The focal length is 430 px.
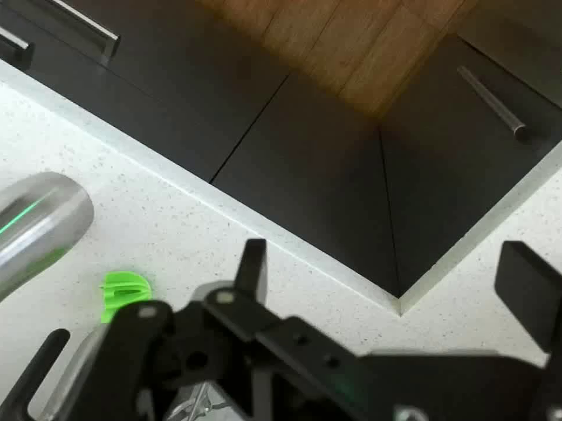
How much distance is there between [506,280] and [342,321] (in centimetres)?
36.6

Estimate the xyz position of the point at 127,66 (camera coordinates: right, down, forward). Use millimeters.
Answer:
(-222, -210, 638)

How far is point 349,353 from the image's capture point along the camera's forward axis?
87 millimetres

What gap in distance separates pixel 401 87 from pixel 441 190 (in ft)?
2.38

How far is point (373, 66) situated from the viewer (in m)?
1.21

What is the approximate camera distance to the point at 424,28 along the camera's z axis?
1144mm

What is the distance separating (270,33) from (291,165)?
2.250 feet

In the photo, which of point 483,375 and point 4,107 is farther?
point 4,107

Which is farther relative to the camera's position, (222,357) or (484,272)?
(484,272)

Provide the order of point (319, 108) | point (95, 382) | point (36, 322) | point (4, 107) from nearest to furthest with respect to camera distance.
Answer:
point (95, 382), point (4, 107), point (36, 322), point (319, 108)

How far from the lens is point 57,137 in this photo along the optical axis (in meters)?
0.45

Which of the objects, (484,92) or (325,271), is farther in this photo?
(484,92)

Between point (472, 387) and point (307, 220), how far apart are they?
481 mm

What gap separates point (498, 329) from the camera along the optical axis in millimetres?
470

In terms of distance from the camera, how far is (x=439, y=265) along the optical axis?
0.47 metres

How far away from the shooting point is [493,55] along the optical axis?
71.0cm

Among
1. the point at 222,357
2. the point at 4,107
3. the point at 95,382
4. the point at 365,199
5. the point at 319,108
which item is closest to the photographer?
the point at 95,382

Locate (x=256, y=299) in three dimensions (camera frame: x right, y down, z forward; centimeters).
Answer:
(-0.7, 2.5, 12.2)

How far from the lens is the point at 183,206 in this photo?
0.46m

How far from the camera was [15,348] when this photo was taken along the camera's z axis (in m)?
0.62

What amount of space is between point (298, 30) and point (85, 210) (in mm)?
930

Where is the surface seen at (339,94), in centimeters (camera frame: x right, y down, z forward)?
(17.3, -34.4, 126.6)

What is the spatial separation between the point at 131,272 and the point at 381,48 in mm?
967
